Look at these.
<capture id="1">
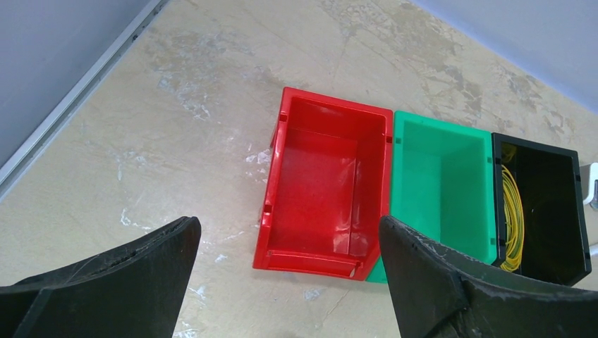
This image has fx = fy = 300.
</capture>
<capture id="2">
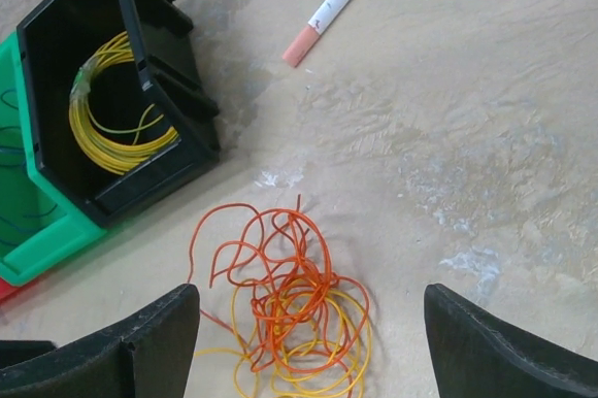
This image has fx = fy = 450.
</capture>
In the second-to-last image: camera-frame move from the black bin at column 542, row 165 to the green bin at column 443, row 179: 124 millimeters to the left, 17 millimeters down and 11 millimeters forward
